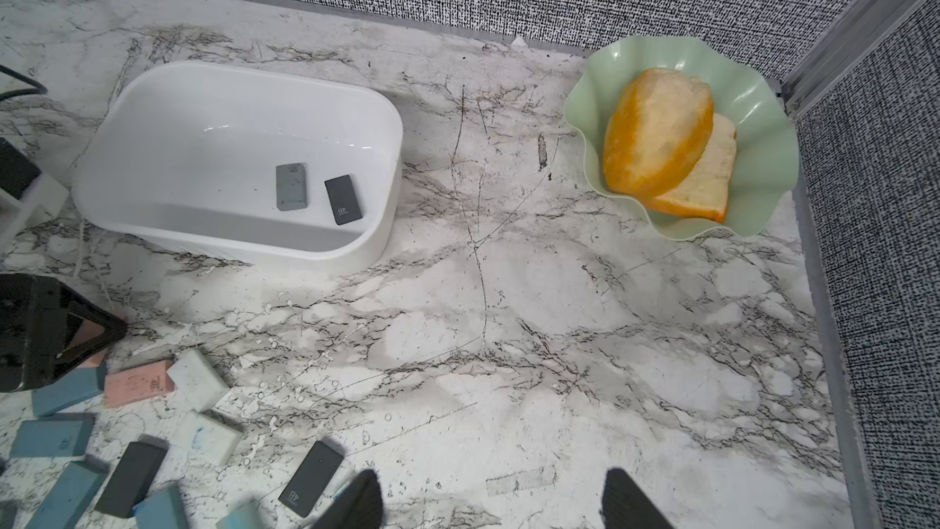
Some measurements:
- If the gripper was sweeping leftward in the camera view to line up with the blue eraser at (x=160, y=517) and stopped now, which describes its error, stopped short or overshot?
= stopped short
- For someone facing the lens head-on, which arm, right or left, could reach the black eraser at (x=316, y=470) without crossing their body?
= right
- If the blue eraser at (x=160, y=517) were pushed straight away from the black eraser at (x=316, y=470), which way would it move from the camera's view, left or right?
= left
